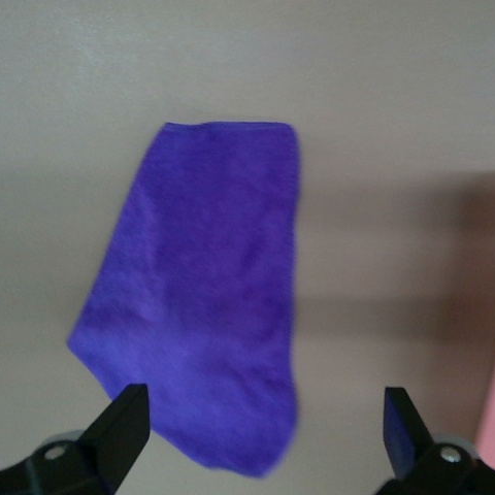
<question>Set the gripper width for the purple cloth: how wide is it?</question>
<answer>Around 15.5 cm</answer>
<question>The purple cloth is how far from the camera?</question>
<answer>Around 30.5 cm</answer>
